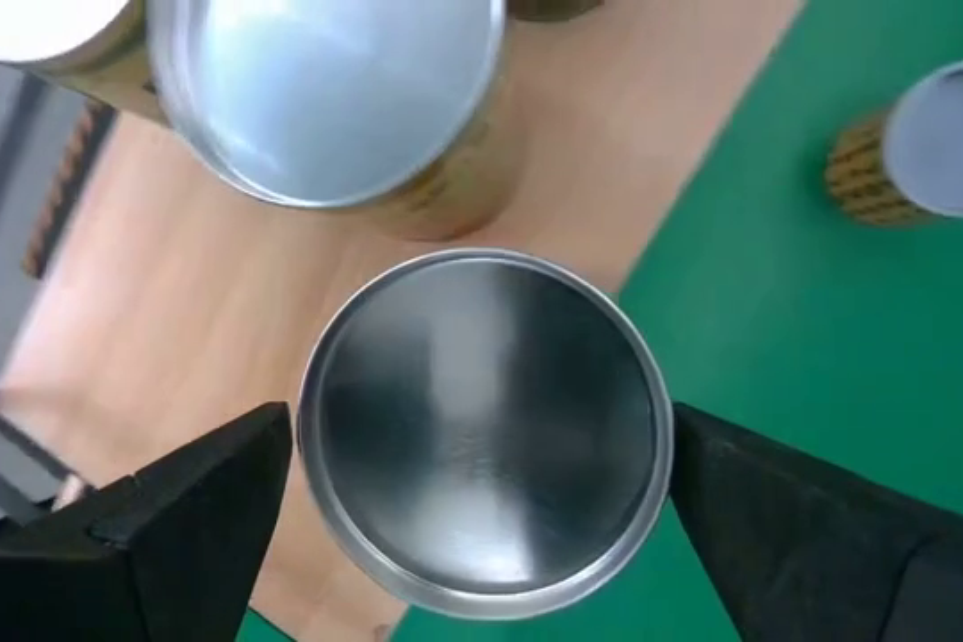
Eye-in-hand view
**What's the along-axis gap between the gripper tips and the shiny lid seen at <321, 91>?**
1.6cm

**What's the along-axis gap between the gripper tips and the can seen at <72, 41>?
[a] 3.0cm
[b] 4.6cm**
[a]

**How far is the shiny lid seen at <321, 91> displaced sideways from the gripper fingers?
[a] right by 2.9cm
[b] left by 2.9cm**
[b]

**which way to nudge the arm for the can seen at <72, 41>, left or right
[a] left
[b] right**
[a]

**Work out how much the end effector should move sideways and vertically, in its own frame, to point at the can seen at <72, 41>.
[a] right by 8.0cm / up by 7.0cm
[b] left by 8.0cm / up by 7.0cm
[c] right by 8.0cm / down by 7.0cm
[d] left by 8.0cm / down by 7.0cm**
[b]

